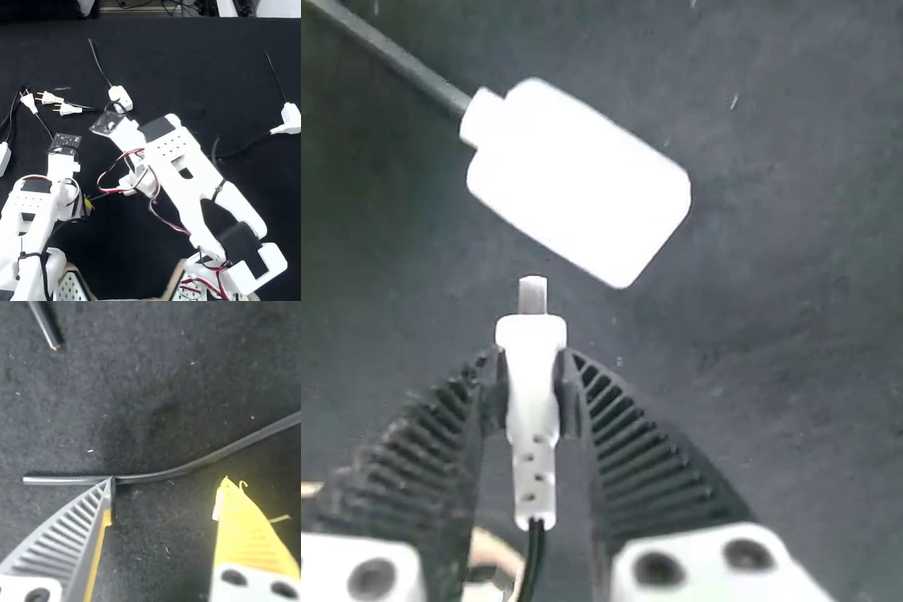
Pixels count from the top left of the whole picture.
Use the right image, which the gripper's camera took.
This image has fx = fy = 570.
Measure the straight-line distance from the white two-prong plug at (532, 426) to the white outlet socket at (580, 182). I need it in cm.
about 6.0 cm
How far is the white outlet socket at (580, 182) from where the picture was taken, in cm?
about 14.0 cm
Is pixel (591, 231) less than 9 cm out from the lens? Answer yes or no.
no
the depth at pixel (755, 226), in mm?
about 158 mm
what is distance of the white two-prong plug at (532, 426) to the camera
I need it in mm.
about 120 mm
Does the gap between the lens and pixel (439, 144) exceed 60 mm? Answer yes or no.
yes
